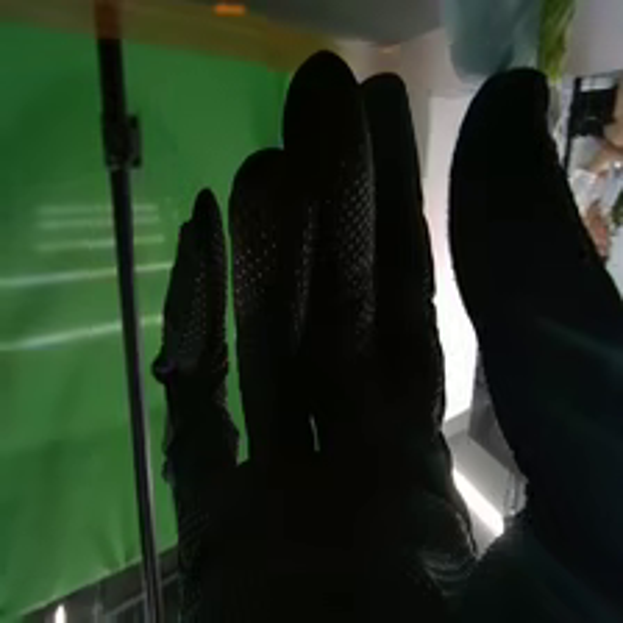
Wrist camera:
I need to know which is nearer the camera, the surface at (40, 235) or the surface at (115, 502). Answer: surface at (40, 235)
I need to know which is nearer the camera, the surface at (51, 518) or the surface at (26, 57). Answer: surface at (26, 57)
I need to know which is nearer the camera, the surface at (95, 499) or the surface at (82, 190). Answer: surface at (82, 190)
